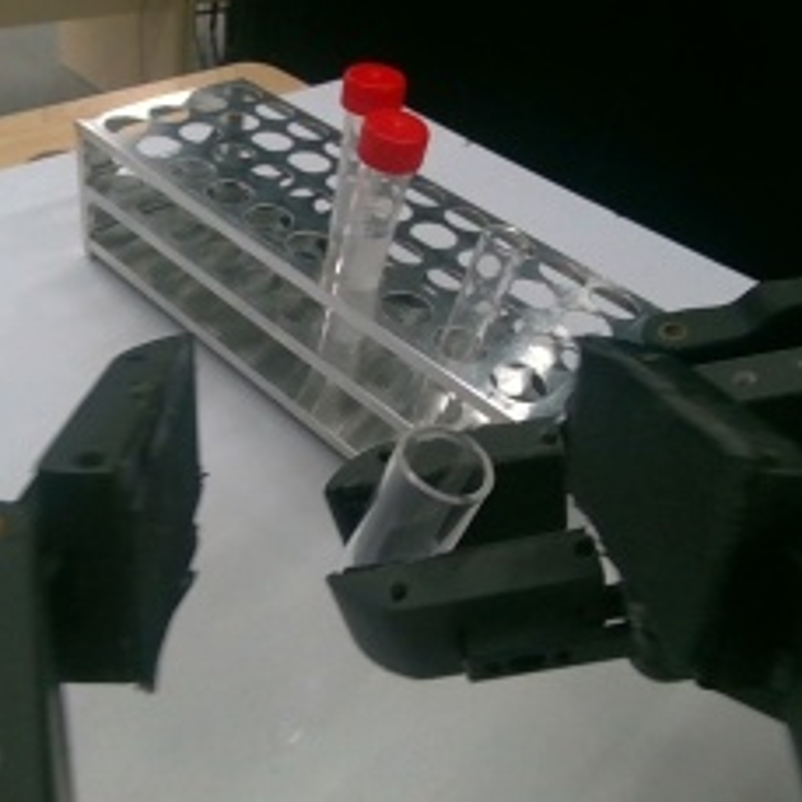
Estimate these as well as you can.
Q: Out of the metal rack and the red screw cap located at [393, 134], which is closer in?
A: the red screw cap
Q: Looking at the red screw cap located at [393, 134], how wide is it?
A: 20 millimetres
